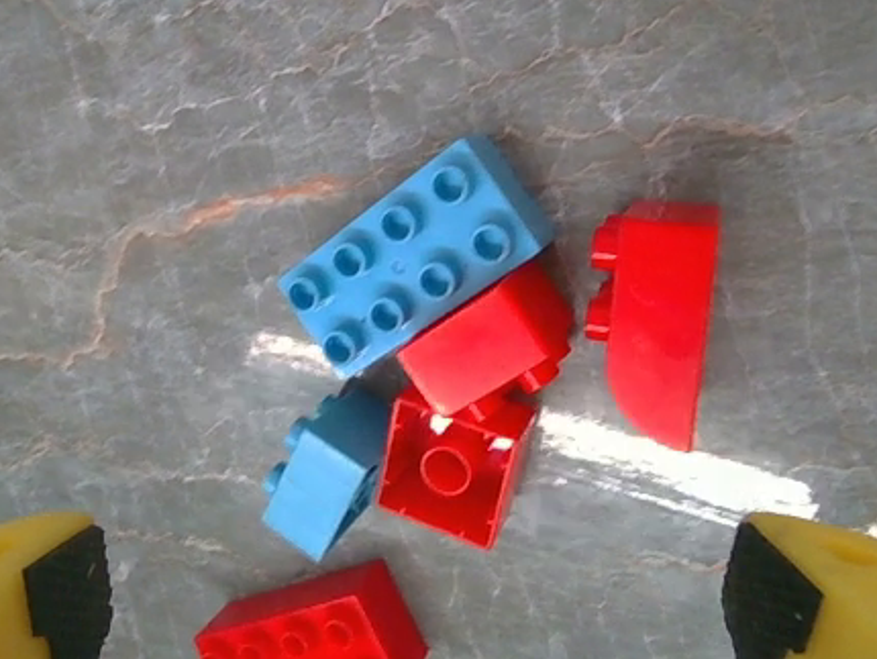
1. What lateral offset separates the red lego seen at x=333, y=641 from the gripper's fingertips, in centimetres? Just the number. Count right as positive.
-2.2
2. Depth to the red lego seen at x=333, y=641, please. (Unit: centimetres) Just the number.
22.1
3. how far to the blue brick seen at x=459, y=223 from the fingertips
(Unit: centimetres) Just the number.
10.1
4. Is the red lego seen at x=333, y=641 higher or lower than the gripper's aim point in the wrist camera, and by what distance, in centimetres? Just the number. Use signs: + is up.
-12.3
